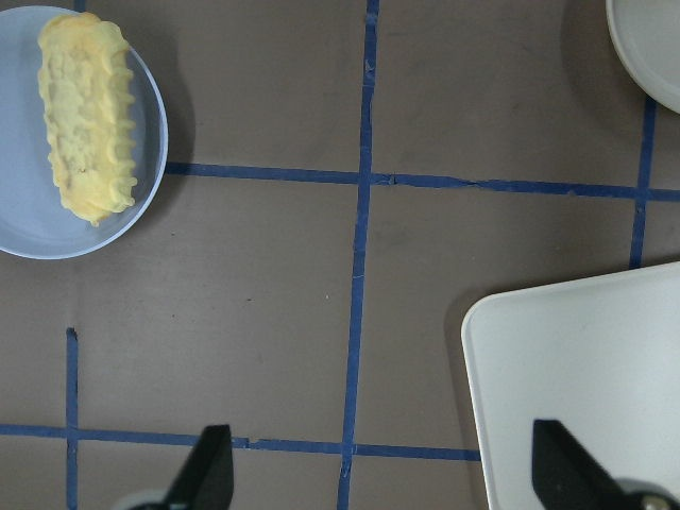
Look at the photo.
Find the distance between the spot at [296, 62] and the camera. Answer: The spot at [296, 62] sits about 0.410 metres away.
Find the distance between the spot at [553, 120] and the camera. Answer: The spot at [553, 120] sits about 0.414 metres away.
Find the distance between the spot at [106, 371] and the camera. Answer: The spot at [106, 371] sits about 0.431 metres away.
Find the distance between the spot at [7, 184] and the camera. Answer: The spot at [7, 184] sits about 0.419 metres away.
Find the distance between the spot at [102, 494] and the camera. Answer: The spot at [102, 494] sits about 0.440 metres away.
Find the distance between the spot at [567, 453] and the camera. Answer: The spot at [567, 453] sits about 0.124 metres away.
